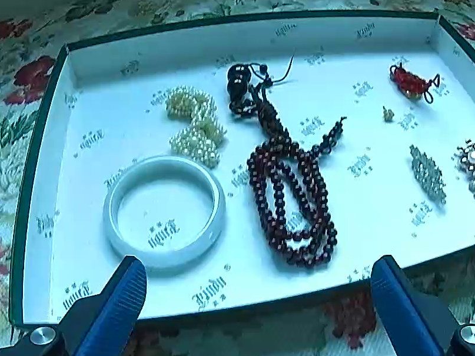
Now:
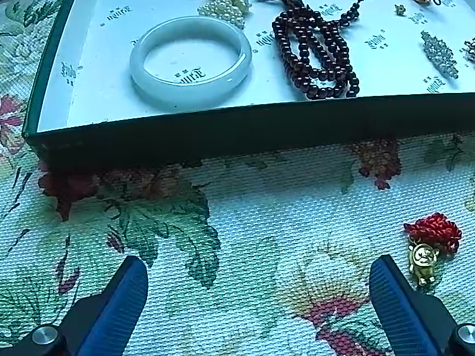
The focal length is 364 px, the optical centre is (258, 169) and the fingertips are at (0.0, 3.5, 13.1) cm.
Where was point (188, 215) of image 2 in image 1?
out of view
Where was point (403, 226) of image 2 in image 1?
out of view
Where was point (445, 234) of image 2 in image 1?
out of view
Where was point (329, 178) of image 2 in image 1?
[302, 343]
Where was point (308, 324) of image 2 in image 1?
out of view
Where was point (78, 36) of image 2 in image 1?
[52, 174]
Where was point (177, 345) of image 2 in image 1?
out of view
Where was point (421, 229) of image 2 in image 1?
out of view
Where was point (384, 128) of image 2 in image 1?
[360, 284]
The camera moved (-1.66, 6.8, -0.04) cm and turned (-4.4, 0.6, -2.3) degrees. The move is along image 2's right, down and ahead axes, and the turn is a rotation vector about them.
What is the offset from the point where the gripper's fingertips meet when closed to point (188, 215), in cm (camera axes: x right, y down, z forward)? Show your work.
Match in image 1: out of view, so can't triangulate
Depth by eye ≈ 15.3 cm
Right of the camera = (x - centre x) * depth / focal length = (188 - 258) * 15.3 / 364 = -2.9 cm
Down from the camera = (y - centre y) * depth / focal length = (215 - 169) * 15.3 / 364 = 1.9 cm
From the fingertips = (right, down, depth) - fingertips = (-2.9, 1.9, 15.3) - (0.0, 3.5, 13.1) = (-2.9, -1.6, 2.2) cm
Between the fingers? no
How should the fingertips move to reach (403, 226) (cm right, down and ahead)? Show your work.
Match in image 1: out of view, so can't triangulate
Depth by eye ≈ 15.6 cm
Right of the camera ≈ 6.6 cm
Down from the camera ≈ 2.6 cm
From the fingertips = (right, down, depth) - fingertips = (6.6, 2.6, 15.6) - (0.0, 3.5, 13.1) = (6.6, -0.9, 2.5) cm
Between the fingers? no
